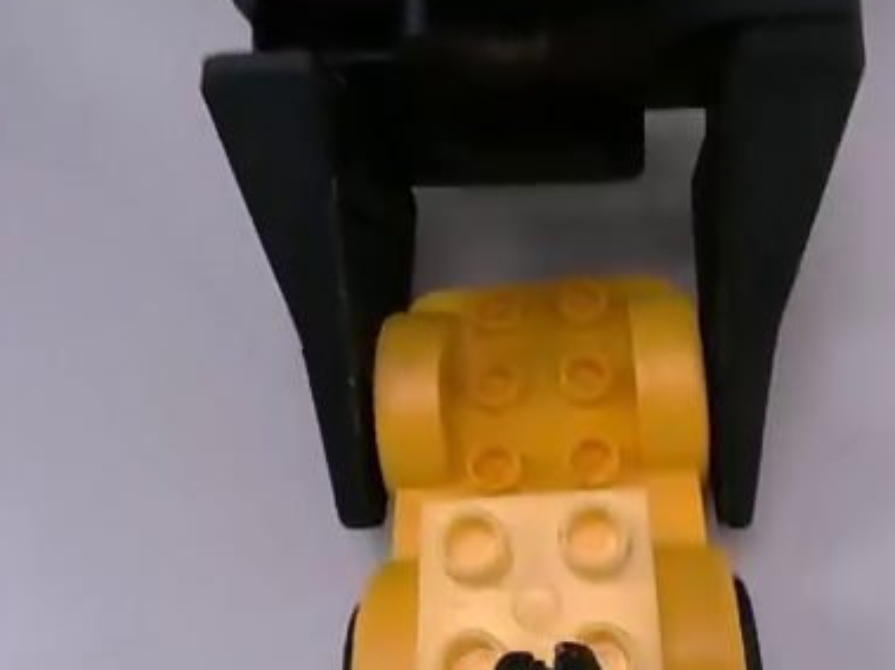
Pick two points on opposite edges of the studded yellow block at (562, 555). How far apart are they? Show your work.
True size ≈ 4.9 cm
Edge pixels: (393, 555), (719, 555)
Apparent size = 719 − 393 = 326 px
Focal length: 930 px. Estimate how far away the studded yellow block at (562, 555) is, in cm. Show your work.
Depth = focal length × true size / apparent size = 930 × 4.9 / 326 = 14.0 cm
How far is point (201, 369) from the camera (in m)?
0.20
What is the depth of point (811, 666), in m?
0.15
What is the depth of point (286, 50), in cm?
14.0
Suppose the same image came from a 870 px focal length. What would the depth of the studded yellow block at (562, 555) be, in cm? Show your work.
Depth = focal length × true size / apparent size = 870 × 4.9 / 326 = 13.1 cm
